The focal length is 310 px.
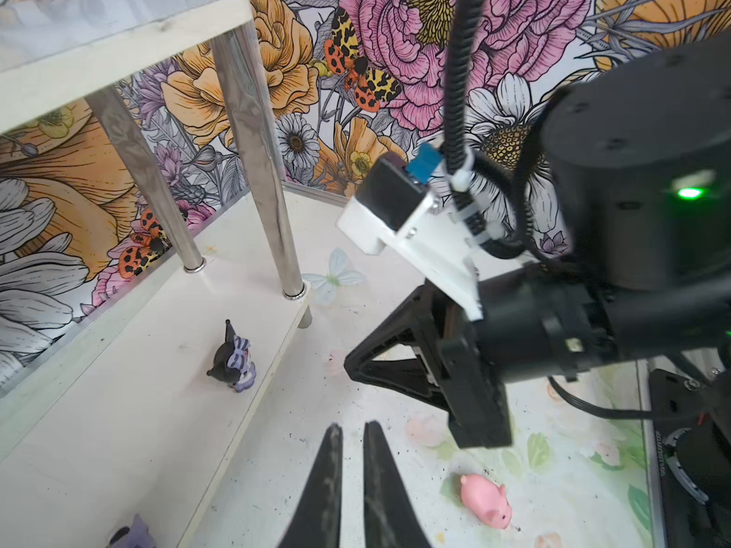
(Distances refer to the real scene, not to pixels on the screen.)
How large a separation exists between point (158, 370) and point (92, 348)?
7.30 inches

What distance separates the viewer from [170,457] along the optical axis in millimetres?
285

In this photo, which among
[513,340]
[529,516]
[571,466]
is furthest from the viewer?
[571,466]

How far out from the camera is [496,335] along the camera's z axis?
0.167m

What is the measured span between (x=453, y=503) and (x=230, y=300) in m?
0.327

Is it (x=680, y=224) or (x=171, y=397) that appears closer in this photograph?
(x=680, y=224)

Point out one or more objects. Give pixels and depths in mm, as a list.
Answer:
- shelf legs (267, 188): 296 mm
- pig (485, 499): 300 mm

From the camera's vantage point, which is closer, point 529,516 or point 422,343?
point 422,343

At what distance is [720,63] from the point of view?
96 mm

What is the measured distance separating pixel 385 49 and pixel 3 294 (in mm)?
630

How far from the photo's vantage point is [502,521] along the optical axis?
0.968ft

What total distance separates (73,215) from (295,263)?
1.147 ft

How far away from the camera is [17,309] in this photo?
41.0 centimetres

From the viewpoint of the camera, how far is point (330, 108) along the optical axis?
61.2cm

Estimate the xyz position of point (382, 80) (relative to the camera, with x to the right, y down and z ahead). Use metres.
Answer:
(0.028, -0.312, 0.533)

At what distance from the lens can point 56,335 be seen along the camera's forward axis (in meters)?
0.464

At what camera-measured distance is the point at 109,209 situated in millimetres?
475

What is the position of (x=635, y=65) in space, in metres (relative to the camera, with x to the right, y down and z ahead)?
(0.097, -0.070, 0.114)
